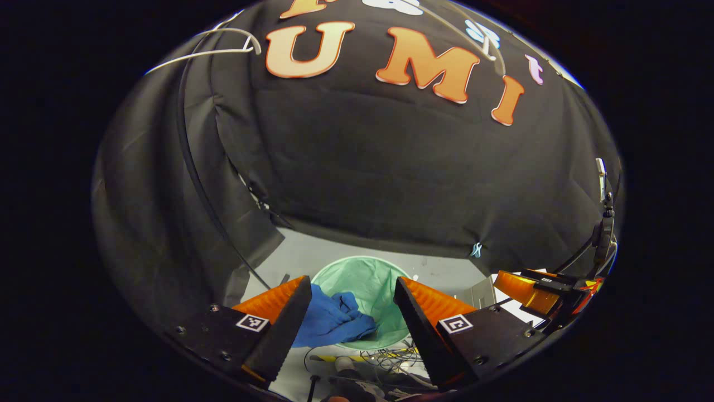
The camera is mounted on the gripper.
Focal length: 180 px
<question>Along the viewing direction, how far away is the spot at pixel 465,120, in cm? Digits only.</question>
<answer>47.2</answer>
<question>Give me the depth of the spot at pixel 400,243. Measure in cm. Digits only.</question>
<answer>116.7</answer>
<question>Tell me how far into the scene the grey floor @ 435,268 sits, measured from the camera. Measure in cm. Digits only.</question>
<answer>113.9</answer>
